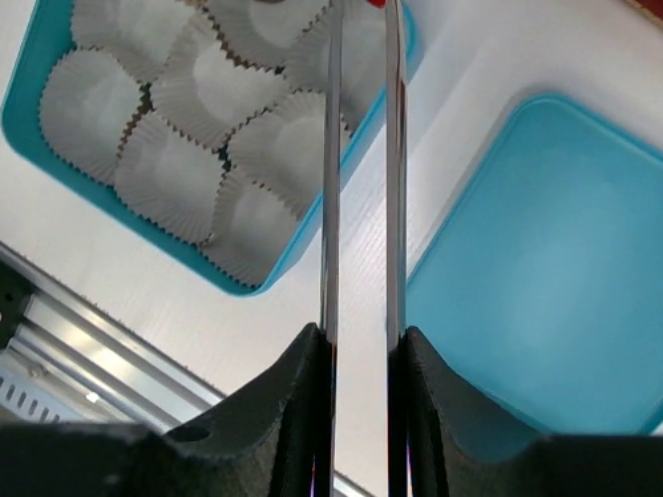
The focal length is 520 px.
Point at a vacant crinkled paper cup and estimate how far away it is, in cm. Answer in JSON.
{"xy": [92, 99], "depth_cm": 33.4}
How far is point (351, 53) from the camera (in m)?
0.301
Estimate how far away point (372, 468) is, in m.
0.384
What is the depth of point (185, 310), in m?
0.373
